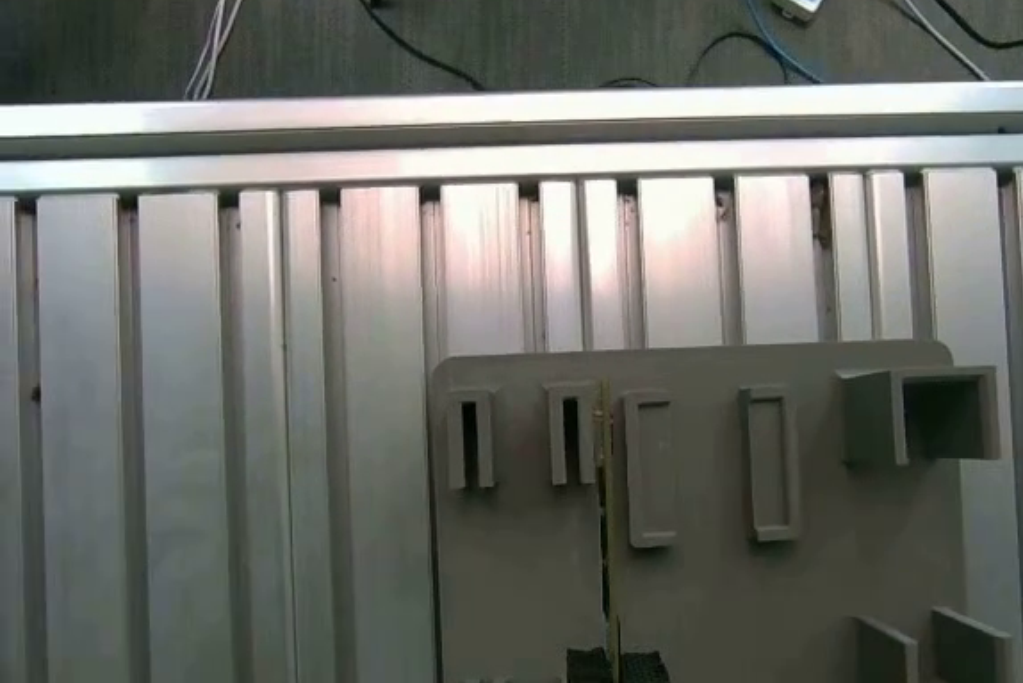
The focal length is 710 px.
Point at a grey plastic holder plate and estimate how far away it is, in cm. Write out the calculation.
Position in the image: (758, 543)
Endpoints: (440, 559), (961, 538)
Size in pixels = sqrt((961 - 440)**2 + (559 - 538)**2) = 521 px
Real size ~ 20.5 cm
Distance = focal length * real size / size in pixels = 710 * 20.5 / 521 = 27.9 cm
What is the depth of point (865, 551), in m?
0.276
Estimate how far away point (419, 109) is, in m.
0.282
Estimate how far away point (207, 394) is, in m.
0.276
